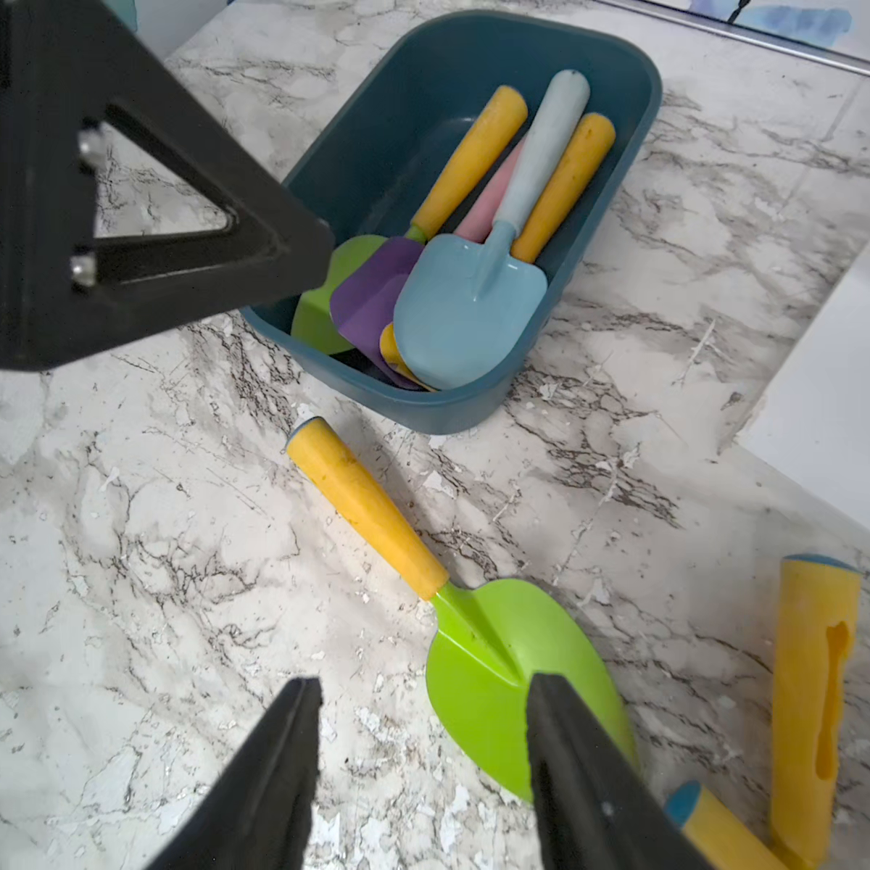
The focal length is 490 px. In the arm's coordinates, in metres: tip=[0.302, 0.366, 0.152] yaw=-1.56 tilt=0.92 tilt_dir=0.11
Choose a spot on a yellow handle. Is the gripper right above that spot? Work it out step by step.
Yellow handle: pixel (317, 451)
Spot straight below the gripper: (451, 696)
Error right in the picture ≈ -0.060 m
Error up in the picture ≈ 0.100 m
Picture right, in the arm's axes = (cos(yaw), sin(yaw)) = (cos(-1.56), sin(-1.56)) = (0.011, -1.000)
Picture up, in the arm's axes = (-sin(yaw), cos(yaw)) = (1.000, 0.011)
Move = error right × picture right + error up × picture up = -0.060 × (0.011, -1.000) + 0.100 × (1.000, 0.011) = (0.099, 0.061) m
New position = tip + move = (0.302, 0.366) + (0.099, 0.061) = (0.401, 0.427) m
Length of the move = √(0.099² + 0.061²) = 0.116 m
Lined up (within 0.02 m)? 0.116 ≥ 0.02, so no
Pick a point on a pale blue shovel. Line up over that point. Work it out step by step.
Pale blue shovel: pixel (473, 294)
Spot straight below the gripper: (451, 696)
Error right in the picture ≈ 0.019 m
Error up in the picture ≈ 0.171 m
Picture right, in the arm's axes = (cos(yaw), sin(yaw)) = (cos(-1.56), sin(-1.56)) = (0.011, -1.000)
Picture up, in the arm's axes = (-sin(yaw), cos(yaw)) = (1.000, 0.011)
Move = error right × picture right + error up × picture up = 0.019 × (0.011, -1.000) + 0.171 × (1.000, 0.011) = (0.171, -0.017) m
New position = tip + move = (0.302, 0.366) + (0.171, -0.017) = (0.473, 0.349) m
Length of the move = √(0.171² + (-0.017)²) = 0.172 m
Lined up to begin with (within 0.02 m)? 0.172 ≥ 0.02, so no
